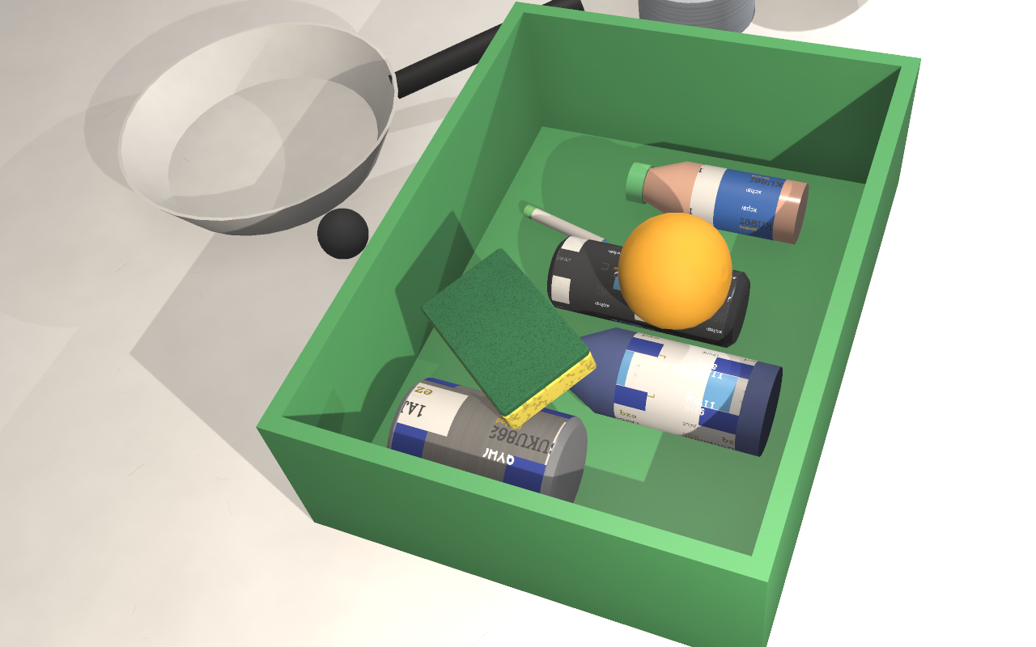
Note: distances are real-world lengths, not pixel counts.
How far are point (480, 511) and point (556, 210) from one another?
328mm

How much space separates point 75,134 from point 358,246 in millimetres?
344

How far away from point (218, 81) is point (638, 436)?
20.93 inches

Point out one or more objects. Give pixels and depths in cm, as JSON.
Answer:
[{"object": "ball", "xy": [342, 234], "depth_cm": 85.4}, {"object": "pen", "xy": [558, 224], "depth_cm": 85.8}]

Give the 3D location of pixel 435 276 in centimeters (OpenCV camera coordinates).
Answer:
(-6.0, -3.4, 80.8)

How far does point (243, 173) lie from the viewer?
955 millimetres

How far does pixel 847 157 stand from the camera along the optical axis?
2.747 feet

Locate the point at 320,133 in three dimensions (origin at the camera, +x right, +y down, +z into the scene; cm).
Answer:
(-17.2, -16.6, 97.3)

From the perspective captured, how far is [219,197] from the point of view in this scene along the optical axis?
94.1cm

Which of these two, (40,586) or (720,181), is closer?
(40,586)

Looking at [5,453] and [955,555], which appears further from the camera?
[5,453]

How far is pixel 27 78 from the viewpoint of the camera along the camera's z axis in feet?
3.565

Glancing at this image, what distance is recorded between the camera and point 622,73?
33.79 inches

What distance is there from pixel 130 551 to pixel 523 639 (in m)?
0.276

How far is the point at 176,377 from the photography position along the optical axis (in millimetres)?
835

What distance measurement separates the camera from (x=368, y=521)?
0.702 m

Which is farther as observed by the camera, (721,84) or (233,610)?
(721,84)

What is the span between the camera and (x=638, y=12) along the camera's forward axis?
1018 mm
